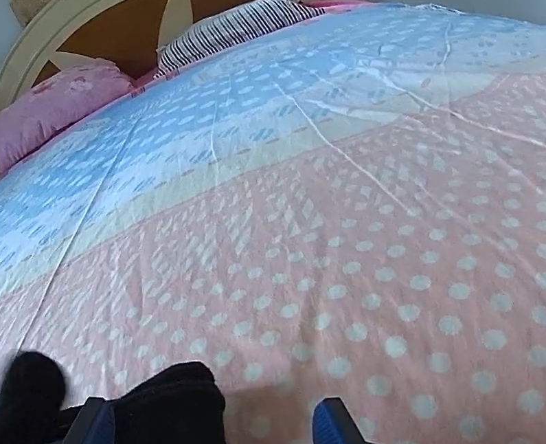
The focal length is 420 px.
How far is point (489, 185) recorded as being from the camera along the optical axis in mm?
238

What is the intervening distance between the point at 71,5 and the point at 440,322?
1.921 meters

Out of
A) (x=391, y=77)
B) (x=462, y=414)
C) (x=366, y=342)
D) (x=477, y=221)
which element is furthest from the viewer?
(x=391, y=77)

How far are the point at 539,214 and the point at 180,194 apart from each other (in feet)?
1.080

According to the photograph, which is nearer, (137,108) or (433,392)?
(433,392)

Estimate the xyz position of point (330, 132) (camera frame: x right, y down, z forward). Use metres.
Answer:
(0.058, -0.090, 0.411)

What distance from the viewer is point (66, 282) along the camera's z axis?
0.369 m

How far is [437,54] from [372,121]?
0.787ft

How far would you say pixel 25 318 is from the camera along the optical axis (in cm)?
34.2

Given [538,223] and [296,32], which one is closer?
[538,223]

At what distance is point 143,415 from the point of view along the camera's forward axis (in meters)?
0.140

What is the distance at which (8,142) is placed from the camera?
132.1cm

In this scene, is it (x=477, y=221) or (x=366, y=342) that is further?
(x=477, y=221)

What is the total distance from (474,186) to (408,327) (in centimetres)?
11.9

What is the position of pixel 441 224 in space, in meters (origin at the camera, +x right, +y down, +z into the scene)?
(0.094, -0.002, 0.223)

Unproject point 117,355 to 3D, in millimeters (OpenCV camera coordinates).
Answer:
(-94, 79, 232)

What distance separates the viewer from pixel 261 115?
54.5cm

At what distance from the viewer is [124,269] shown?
33.5cm

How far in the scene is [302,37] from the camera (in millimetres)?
1030

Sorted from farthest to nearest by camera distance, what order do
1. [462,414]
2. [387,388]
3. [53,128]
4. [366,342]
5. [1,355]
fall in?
1. [53,128]
2. [1,355]
3. [366,342]
4. [387,388]
5. [462,414]

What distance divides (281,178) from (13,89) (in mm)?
1836

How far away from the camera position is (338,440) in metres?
0.091

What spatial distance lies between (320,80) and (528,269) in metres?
0.484
